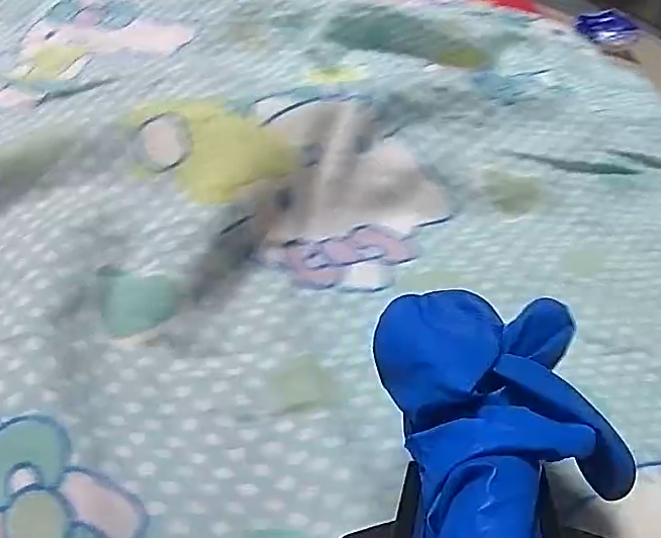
(1) Which one is less deep in the scene, the spot at x=248, y=444 or the spot at x=150, y=49?
Solution: the spot at x=248, y=444
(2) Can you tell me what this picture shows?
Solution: A bright blue, rubbery-looking gripper end reaches in from the bottom over a pale mint cloth with white dots and cartoon designs, with a shiny purple-blue item near the top right corner.
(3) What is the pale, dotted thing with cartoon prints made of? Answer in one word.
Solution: Fabric
(4) For my depth test, please say which of the blanket located at x=78, y=295 and the spot located at x=482, y=437 is the farther object.
Solution: the blanket
(5) How far away from the viewer does the spot at x=419, y=20 sit?
Solution: 33.8 centimetres
(6) Any idea how far the blanket located at x=78, y=295 is from the spot located at x=482, y=437?
Solution: 11.2 centimetres
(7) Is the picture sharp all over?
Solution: No, much of the background looks soft and blurry, while the blue shape near the bottom is crisper.
